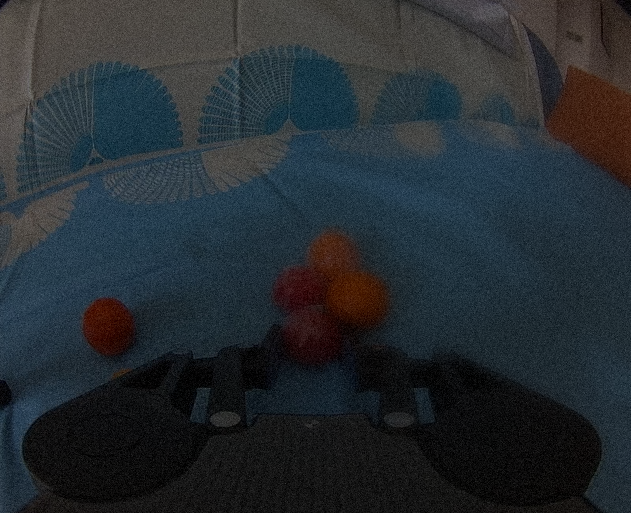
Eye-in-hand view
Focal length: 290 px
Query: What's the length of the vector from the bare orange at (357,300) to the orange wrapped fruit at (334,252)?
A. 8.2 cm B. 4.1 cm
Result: B. 4.1 cm
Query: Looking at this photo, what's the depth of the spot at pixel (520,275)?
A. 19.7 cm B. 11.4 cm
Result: A. 19.7 cm
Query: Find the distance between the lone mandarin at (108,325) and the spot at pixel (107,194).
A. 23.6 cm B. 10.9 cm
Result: A. 23.6 cm
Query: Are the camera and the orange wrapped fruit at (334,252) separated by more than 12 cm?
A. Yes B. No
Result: A. Yes
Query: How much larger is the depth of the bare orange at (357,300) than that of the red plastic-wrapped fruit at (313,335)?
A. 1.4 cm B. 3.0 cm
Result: B. 3.0 cm
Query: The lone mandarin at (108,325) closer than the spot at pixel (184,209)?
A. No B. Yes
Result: B. Yes
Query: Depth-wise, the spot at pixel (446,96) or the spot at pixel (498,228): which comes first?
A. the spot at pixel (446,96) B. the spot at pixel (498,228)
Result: B. the spot at pixel (498,228)
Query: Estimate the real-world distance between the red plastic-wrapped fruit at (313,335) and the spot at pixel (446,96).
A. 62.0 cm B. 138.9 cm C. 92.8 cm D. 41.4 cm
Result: A. 62.0 cm
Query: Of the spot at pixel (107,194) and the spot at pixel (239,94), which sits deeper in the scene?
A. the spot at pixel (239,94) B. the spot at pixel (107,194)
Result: A. the spot at pixel (239,94)
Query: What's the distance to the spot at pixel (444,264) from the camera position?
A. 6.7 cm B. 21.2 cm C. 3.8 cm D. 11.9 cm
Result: B. 21.2 cm
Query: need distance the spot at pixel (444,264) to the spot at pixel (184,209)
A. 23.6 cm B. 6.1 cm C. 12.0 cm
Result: A. 23.6 cm
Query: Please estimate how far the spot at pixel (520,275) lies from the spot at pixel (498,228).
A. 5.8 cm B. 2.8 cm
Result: A. 5.8 cm
